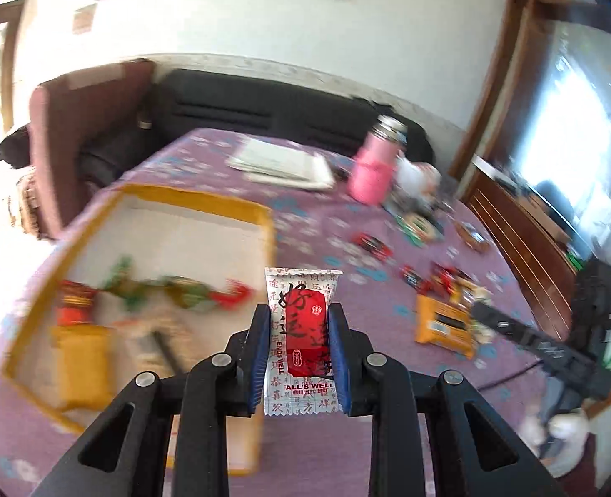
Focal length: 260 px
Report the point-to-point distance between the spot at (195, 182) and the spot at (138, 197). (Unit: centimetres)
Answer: 11.7 cm
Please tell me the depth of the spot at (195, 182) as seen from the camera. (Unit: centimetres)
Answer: 41.1 cm
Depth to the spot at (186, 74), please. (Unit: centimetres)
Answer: 119.1 cm
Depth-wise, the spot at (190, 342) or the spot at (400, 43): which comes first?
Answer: The spot at (190, 342)
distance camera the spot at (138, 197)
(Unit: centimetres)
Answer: 31.5 cm
